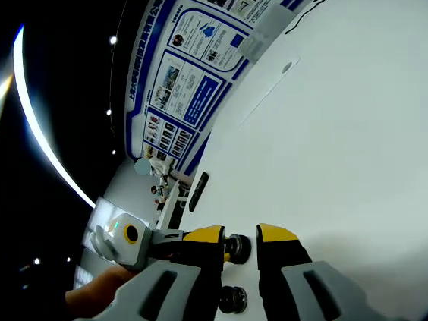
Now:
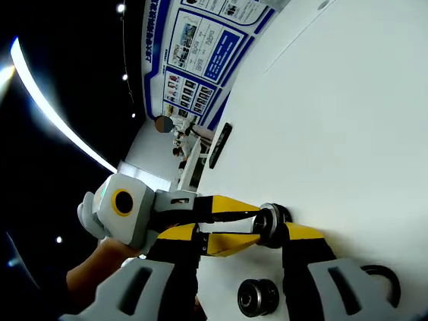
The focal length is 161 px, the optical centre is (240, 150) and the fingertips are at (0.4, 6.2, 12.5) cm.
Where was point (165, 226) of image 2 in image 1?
[161, 255]
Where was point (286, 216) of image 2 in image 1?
[246, 243]
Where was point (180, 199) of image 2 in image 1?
[171, 235]
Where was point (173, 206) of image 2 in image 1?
[166, 240]
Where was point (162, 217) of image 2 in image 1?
[158, 248]
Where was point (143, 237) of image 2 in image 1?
[144, 261]
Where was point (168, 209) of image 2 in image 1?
[163, 242]
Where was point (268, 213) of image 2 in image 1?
[234, 241]
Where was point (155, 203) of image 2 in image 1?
[152, 237]
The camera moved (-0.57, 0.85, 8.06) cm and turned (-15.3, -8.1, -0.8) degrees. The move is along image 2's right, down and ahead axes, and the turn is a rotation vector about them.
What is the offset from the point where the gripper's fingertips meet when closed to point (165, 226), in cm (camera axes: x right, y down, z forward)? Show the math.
Same point in image 1: (161, 255)
Lens distortion: too large to triangulate
Depth by eye ~ 16.1 cm
Right of the camera ~ -9.0 cm
Down from the camera ~ 9.1 cm
From the fingertips = (right, down, depth) - fingertips = (-9.0, 9.1, 16.1) - (0.4, 6.2, 12.5) = (-9.4, 2.9, 3.6) cm
Would the fingertips close on that exact spot? no
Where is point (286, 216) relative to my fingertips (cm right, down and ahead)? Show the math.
Same point in image 1: (246, 243)
Lens distortion: too large to triangulate
Depth by eye ~ 13.1 cm
Right of the camera ~ 4.1 cm
Down from the camera ~ 5.9 cm
From the fingertips = (right, down, depth) - fingertips = (4.1, 5.9, 13.1) - (0.4, 6.2, 12.5) = (3.7, -0.3, 0.6) cm
Would the fingertips close on that exact spot? maybe
